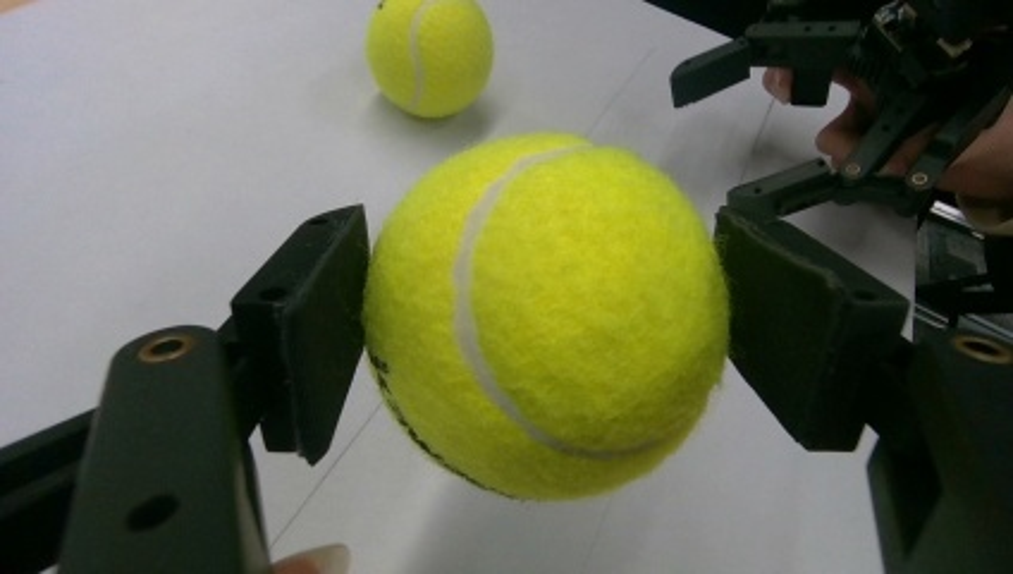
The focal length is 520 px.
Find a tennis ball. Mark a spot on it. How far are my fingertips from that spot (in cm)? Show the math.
Where the fingertips would meet: pixel (529, 264), depth ≈ 10.8 cm
Tennis ball: pixel (545, 307), depth ≈ 7.9 cm
Forward = object depth - fingertip depth = 7.9 - 10.8 = -2.9 cm
Right of the fingertips ≈ 0.1 cm
Down from the fingertips ≈ 0.8 cm
Distance = √(forward² + right² + down²) = √((-2.9)² + 0.1² + 0.8²) = 3.0 cm
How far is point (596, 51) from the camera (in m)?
0.367
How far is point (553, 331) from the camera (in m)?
0.079
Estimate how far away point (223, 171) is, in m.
0.245
